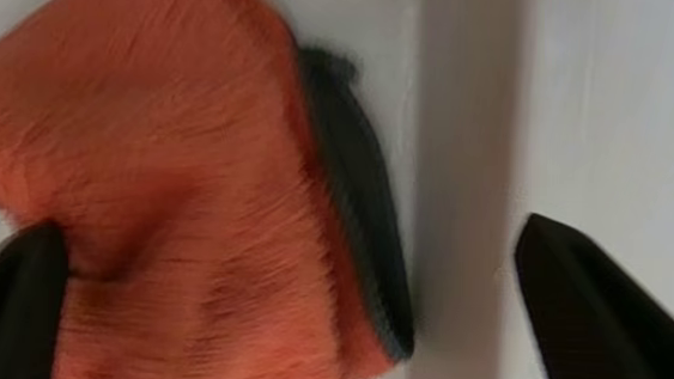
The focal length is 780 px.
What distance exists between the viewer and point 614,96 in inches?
10.34

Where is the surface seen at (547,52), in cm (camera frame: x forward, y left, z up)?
(16.1, -4.0, 2.6)

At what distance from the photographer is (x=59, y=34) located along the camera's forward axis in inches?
6.07

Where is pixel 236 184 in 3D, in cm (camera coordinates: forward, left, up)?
(15.3, 2.0, 0.1)

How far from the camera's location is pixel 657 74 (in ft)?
0.89

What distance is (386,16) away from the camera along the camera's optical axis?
0.20 m

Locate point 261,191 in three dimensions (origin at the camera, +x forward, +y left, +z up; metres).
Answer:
(0.155, 0.015, -0.001)

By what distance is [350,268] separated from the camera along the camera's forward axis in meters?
0.18

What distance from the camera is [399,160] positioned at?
21.0 cm

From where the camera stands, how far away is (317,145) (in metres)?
0.17

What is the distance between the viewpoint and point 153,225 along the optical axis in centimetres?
14.6

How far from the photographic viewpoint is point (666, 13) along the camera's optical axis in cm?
26.7
